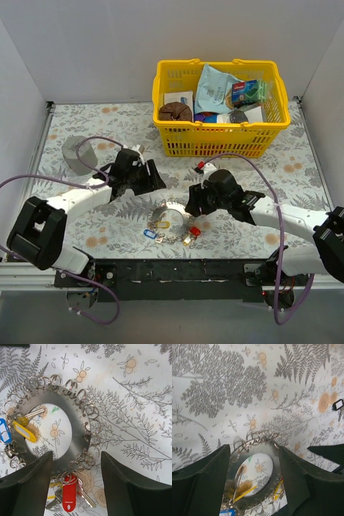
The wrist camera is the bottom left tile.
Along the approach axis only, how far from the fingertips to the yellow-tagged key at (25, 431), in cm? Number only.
6.6
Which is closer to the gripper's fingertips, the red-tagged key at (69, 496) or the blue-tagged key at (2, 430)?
red-tagged key
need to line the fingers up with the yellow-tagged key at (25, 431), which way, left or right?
left
